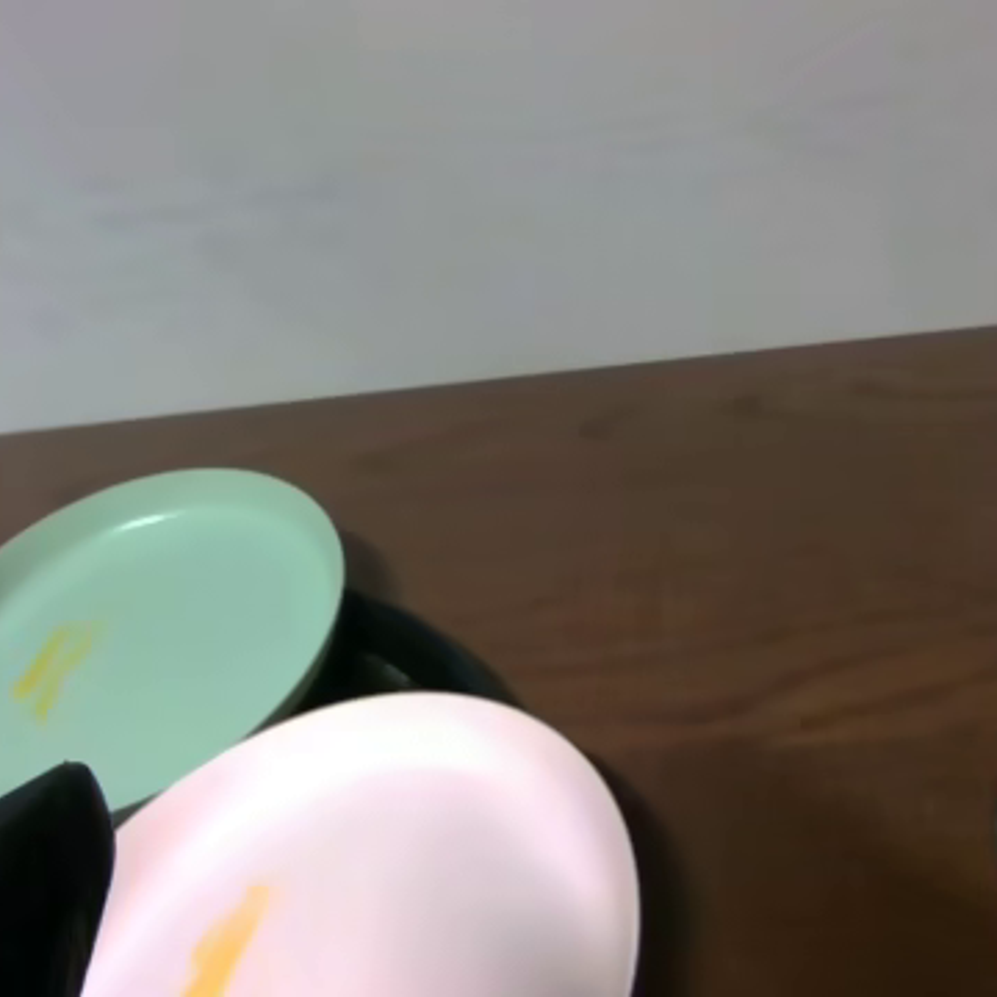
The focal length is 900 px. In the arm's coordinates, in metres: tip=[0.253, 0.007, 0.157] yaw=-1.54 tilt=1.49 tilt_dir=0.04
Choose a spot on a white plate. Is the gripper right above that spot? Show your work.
White plate: at (397, 859)
Where the gripper would land: below the image
Error right in the image ≈ -0.060 m
Error up in the image ≈ 0.118 m
Image right, in the arm's axes = (cos(yaw), sin(yaw)) = (cos(-1.54), sin(-1.54)) = (0.031, -1.000)
Image up, in the arm's axes = (-sin(yaw), cos(yaw)) = (1.000, 0.031)
Move = error right × image right + error up × image up = -0.060 × (0.031, -1.000) + 0.118 × (1.000, 0.031) = (0.116, 0.064) m
Target = tip + move = (0.253, 0.007) + (0.116, 0.064) = (0.369, 0.071) m
Length of the move = √(0.116² + 0.064²) = 0.132 m
Lined up (within 0.02 m)? 0.132 ≥ 0.02, so no
